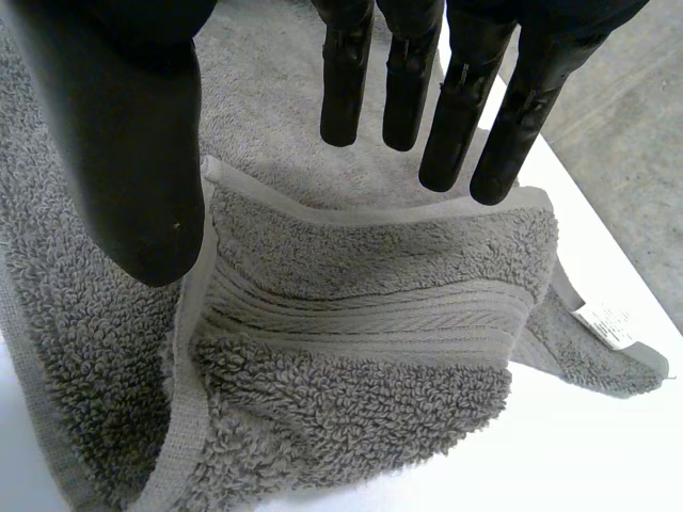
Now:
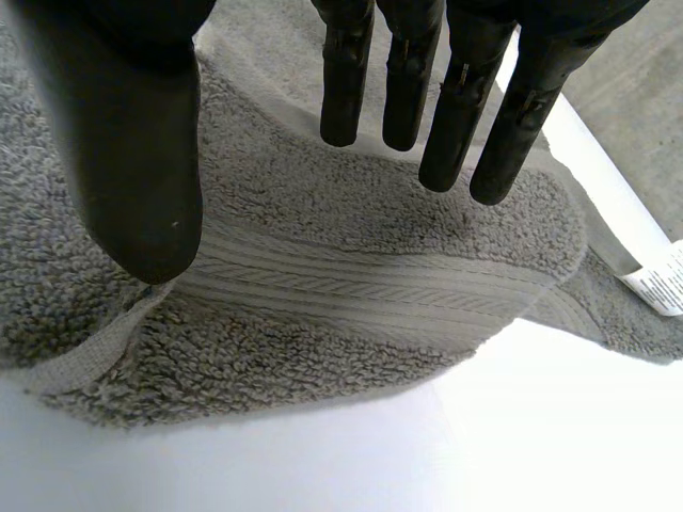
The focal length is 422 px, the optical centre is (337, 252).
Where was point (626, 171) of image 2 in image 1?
[596, 203]
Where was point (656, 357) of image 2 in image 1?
[613, 392]
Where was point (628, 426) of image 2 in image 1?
[581, 457]
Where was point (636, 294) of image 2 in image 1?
[589, 330]
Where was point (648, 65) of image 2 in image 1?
[614, 105]
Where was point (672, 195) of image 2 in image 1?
[638, 228]
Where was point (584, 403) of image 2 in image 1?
[539, 436]
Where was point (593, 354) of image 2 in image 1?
[551, 387]
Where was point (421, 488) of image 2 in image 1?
out of view
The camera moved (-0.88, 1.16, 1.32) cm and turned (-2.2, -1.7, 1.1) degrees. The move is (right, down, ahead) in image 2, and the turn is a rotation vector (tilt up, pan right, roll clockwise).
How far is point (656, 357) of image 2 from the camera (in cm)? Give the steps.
Match in image 1: (613, 392)
Lens distortion: small
Without the rotation = (613, 392) rotated by (2.2, 1.7, -1.1) degrees = (630, 371)
Shift in x = 630 - 656 = -26 px
Pixels from centre = 630 - 337 = 293 px
Depth = (focal length · move right - pixels from centre · move ahead) / shift = (422 · (-0.88) - 293 · 1.32) / (-26) = (-371.36 - 386.76) / (-26) = -758.12 / (-26) = 29.2 cm
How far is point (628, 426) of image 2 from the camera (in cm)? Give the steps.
Match in image 1: (581, 457)
Lens distortion: small
Without the rotation = (581, 457) rotated by (2.2, 1.7, -1.1) degrees = (597, 436)
Shift in x = 597 - 628 = -31 px
Pixels from centre = 597 - 337 = 260 px
Depth = (focal length · move right - pixels from centre · move ahead) / shift = (422 · (-0.88) - 260 · 1.32) / (-31) = (-371.36 - 343.2) / (-31) = -714.56 / (-31) = 23.1 cm
